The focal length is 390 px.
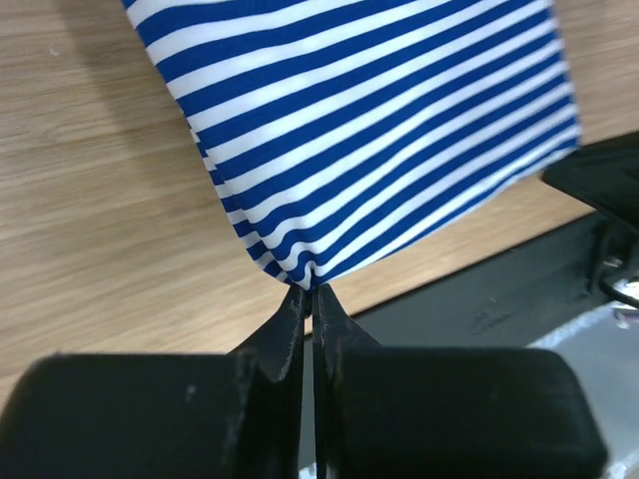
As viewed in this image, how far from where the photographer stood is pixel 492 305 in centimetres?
29.1

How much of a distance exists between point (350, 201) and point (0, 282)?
0.138 metres

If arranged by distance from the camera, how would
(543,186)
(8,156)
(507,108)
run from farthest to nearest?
(543,186), (507,108), (8,156)

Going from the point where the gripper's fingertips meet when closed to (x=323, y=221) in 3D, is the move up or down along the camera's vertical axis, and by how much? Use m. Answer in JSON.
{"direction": "up", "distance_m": 0.026}

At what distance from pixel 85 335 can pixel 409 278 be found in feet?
0.577

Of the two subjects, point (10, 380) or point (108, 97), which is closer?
point (108, 97)

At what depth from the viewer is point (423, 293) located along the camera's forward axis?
25.3cm

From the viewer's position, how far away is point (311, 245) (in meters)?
0.154

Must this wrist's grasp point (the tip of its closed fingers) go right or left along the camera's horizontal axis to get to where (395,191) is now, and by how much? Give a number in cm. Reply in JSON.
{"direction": "right", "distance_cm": 3.7}

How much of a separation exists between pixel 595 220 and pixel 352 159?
10.06 inches

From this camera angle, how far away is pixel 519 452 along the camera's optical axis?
0.096 ft

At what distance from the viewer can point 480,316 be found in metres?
0.291

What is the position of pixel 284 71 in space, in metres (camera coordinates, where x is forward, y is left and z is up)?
(0.145, 0.013, 0.063)

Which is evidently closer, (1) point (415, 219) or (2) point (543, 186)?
(1) point (415, 219)

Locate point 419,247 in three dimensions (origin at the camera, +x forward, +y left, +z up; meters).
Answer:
(0.237, -0.060, -0.004)

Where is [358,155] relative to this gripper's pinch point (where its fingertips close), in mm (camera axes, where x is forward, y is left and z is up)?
(13, -19, 54)

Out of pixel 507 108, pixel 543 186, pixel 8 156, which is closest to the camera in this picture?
pixel 8 156

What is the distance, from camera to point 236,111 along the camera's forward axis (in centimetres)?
13.9

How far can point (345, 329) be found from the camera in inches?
3.75

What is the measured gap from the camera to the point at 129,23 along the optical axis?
0.132 meters

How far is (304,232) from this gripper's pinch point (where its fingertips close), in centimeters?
2.2

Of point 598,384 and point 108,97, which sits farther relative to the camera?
point 598,384

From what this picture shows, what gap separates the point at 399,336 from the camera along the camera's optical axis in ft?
0.845

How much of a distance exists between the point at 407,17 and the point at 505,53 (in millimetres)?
55

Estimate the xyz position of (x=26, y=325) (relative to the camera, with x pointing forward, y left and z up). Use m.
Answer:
(0.155, 0.118, -0.034)

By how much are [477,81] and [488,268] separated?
139 mm
